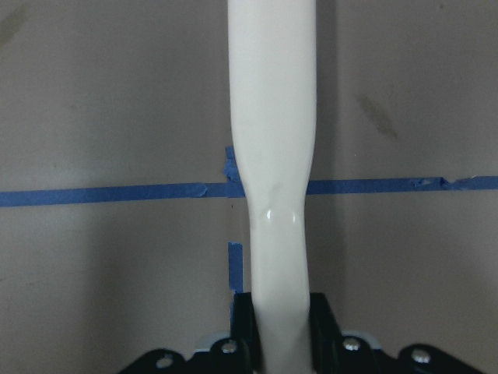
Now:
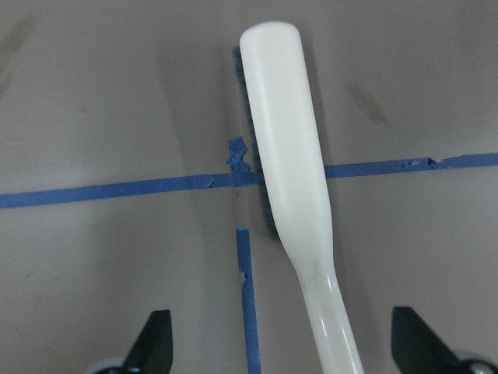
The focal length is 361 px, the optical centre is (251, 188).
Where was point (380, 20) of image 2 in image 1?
[395, 27]
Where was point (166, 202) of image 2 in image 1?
[155, 211]
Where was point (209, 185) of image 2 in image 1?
[202, 195]
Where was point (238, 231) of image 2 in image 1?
[231, 245]
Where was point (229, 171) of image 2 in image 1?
[224, 181]
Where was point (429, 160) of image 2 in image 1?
[441, 179]
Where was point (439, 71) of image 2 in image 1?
[456, 85]
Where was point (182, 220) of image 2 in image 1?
[171, 230]
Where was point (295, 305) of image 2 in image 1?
hidden
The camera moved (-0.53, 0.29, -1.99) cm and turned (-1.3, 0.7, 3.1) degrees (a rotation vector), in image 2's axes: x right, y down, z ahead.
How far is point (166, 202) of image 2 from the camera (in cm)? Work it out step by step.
Same point in image 1: (155, 211)
Lens distortion: small
Corrected for the turn = (155, 211) rotated by (1.3, -0.7, -3.1) degrees = (152, 208)
Disparity in x = 152 - 166 = -14 px
Pixels from centre = 152 - 251 = -99 px
Depth = (focal length · move right - pixels from centre · move ahead) / disparity = (361 · (-0.53) - (-99) · (-1.99)) / (-14) = (-191.33 - 197.01) / (-14) = -388.34 / (-14) = 27.7 cm
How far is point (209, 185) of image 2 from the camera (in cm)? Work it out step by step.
Same point in image 1: (202, 195)
Lens distortion: small
Corrected for the turn = (202, 195) rotated by (1.3, -0.7, -3.1) degrees = (198, 190)
Disparity in x = 198 - 209 = -11 px
Pixels from centre = 198 - 251 = -53 px
Depth = (focal length · move right - pixels from centre · move ahead) / disparity = (361 · (-0.53) - (-53) · (-1.99)) / (-11) = (-191.33 - 105.47) / (-11) = -296.8 / (-11) = 27.0 cm
